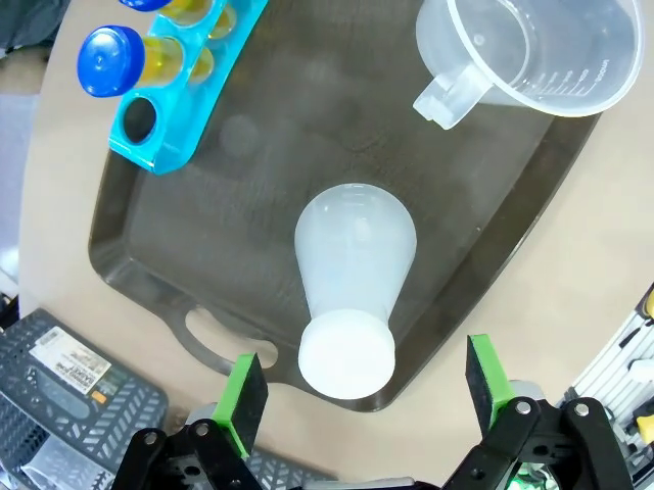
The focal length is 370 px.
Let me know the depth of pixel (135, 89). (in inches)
Somewhere near 7.2 inches.
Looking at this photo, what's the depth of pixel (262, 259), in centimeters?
Looks like 28.3 centimeters.
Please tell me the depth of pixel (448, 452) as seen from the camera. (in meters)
Maybe 0.360 meters.
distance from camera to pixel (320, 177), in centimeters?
About 25.3 centimeters from the camera.
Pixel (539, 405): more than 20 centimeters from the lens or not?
No.
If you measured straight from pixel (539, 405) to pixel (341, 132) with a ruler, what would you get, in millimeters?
That's roughly 203 millimeters.
